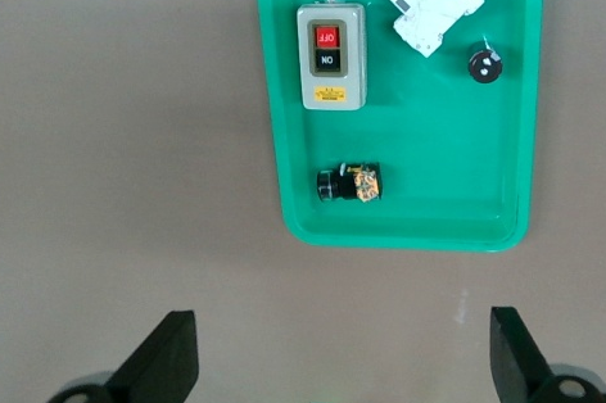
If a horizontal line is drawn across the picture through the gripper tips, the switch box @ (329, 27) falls above it.
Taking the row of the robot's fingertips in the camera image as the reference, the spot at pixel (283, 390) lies below it.
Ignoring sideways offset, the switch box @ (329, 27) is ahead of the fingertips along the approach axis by 30.0 centimetres.
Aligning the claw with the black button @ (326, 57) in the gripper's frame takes 3.7 centimetres to the left and 10.3 centimetres up.
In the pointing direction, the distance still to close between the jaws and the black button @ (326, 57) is 30.6 centimetres.
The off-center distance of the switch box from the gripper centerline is 3.4 centimetres to the left.
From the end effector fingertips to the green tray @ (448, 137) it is 37.5 centimetres.
